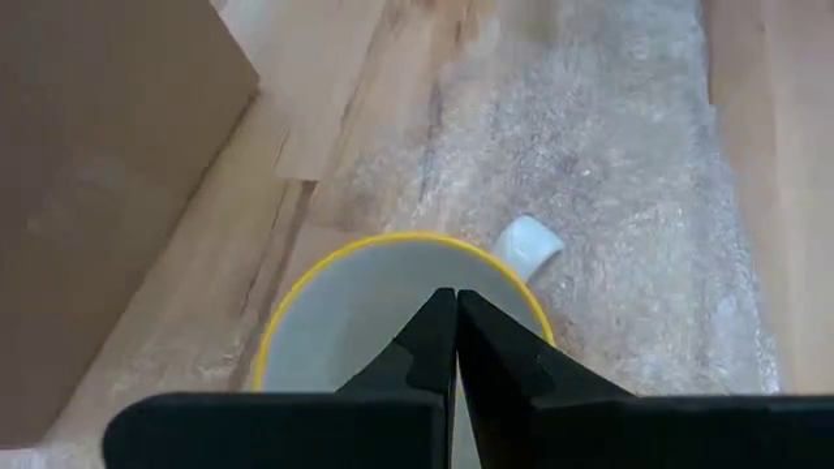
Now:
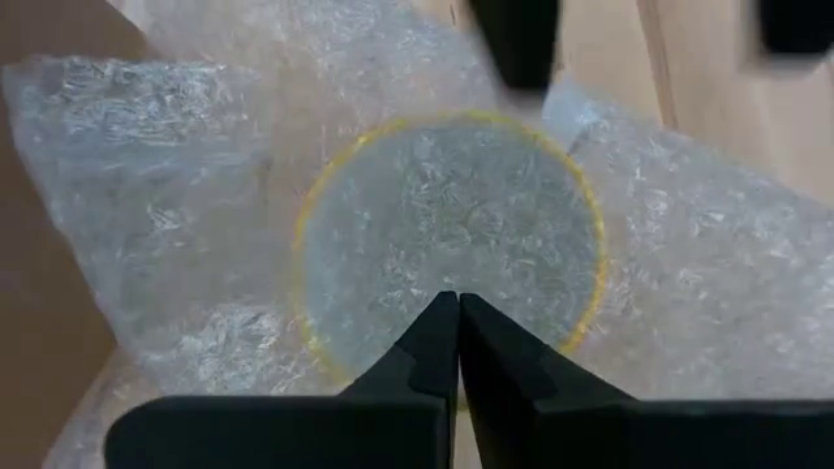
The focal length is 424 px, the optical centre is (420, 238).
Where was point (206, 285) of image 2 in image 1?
[220, 293]
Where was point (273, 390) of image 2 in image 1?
hidden
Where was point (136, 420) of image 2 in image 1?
on the gripper
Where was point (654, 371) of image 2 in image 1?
out of view
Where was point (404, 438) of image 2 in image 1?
on the gripper
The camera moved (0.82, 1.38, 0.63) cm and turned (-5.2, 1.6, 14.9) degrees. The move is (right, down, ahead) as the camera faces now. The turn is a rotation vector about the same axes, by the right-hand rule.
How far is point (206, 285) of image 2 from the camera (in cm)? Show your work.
Same point in image 1: (220, 293)
Lens distortion: small
Corrected for the turn = (220, 293) rotated by (5.2, -1.6, -14.9) degrees = (224, 306)
Disparity in y = 306 − 285 = 21 px
Pixels from centre = 306 − 238 = 68 px
Depth = (focal length × move down − pixels from centre × move ahead) / disparity = (424 × 1.38 − 68 × 0.63) / 21 = (585.12 − 42.84) / 21 = 542.28 / 21 = 25.8 cm
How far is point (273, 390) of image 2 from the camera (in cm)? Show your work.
Same point in image 1: hidden, so can't triangulate
Estimated depth ≈ 22.2 cm
